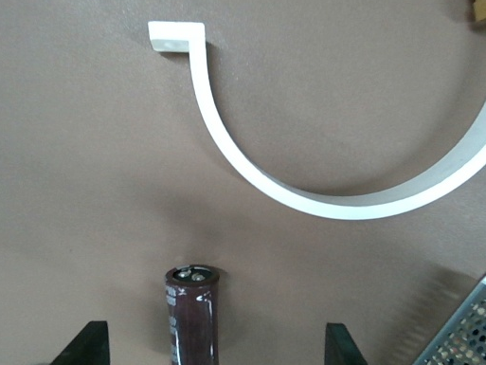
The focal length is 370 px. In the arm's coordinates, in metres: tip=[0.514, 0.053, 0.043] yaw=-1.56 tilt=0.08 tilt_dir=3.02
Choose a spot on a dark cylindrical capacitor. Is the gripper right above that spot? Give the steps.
Dark cylindrical capacitor: at (191, 284)
Spot straight below the gripper: (223, 295)
Offset right in the picture ≈ -0.014 m
Offset up in the picture ≈ 0.016 m
Picture right, in the arm's axes = (cos(yaw), sin(yaw)) = (cos(-1.56), sin(-1.56)) = (0.011, -1.000)
Picture up, in the arm's axes = (-sin(yaw), cos(yaw)) = (1.000, 0.011)
Move = offset right · picture right + offset up · picture up = -0.014 · (0.011, -1.000) + 0.016 · (1.000, 0.011) = (0.016, 0.014) m
New position = tip + move = (0.514, 0.053) + (0.016, 0.014) = (0.530, 0.067) m
Length of the move = √(0.016² + 0.014²) = 0.021 m
Lined up (within 0.02 m)? 0.021 ≥ 0.02, so no
